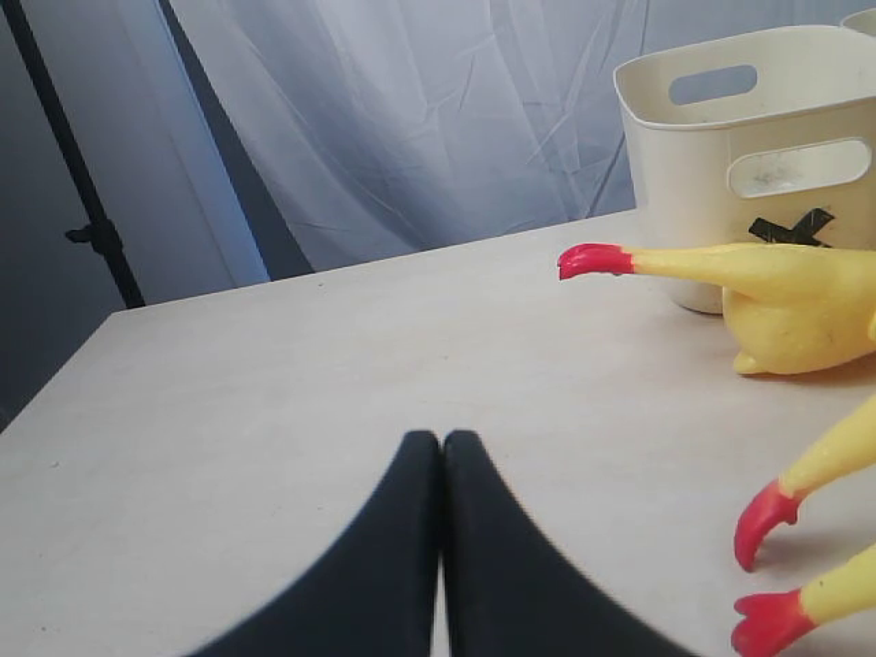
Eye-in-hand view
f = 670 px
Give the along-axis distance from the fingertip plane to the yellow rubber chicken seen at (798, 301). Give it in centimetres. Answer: Approximately 25.5 cm.
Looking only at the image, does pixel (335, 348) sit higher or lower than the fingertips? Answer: In the image, pixel (335, 348) appears higher than the fingertips.
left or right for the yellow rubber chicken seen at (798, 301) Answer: Looks like right.
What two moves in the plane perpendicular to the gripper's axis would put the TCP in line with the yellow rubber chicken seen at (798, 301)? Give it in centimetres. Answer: Shift 20.1 cm right and 6.4 cm down.
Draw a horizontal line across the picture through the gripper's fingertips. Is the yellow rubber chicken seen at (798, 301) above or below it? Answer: The yellow rubber chicken seen at (798, 301) appears above the gripper's fingertips in the picture.
